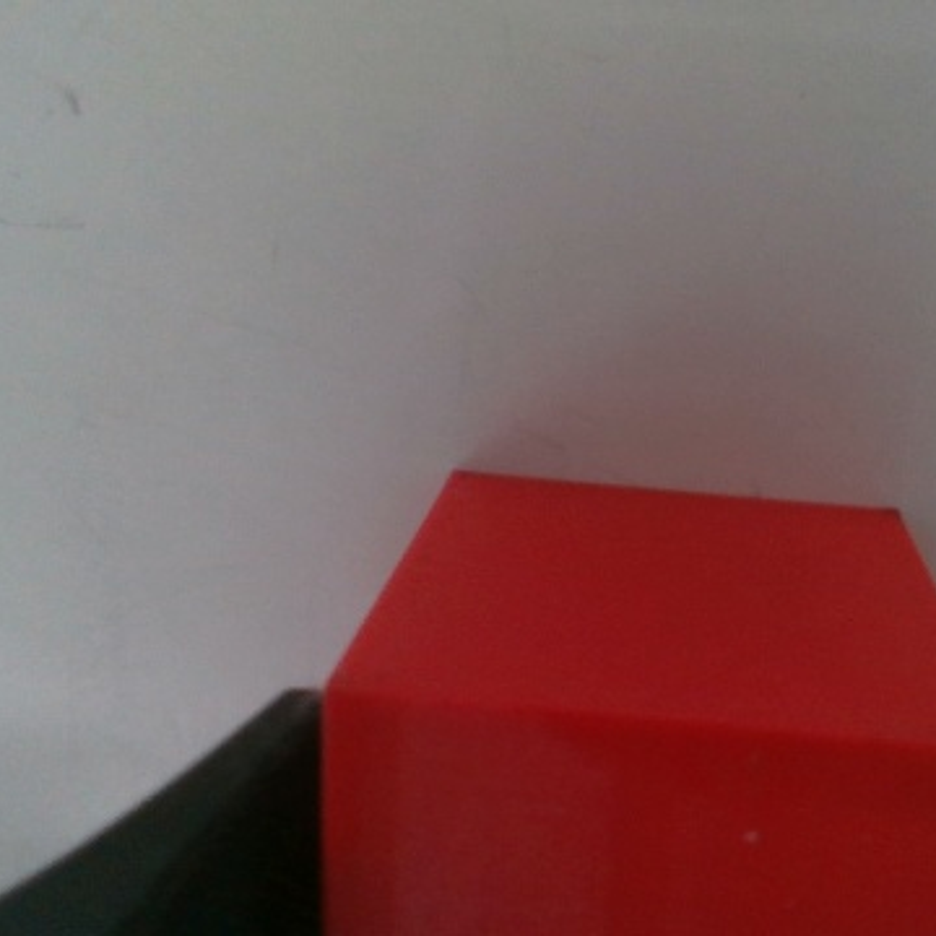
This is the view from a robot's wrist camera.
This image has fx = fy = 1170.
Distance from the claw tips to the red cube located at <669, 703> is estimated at 3.2 cm.
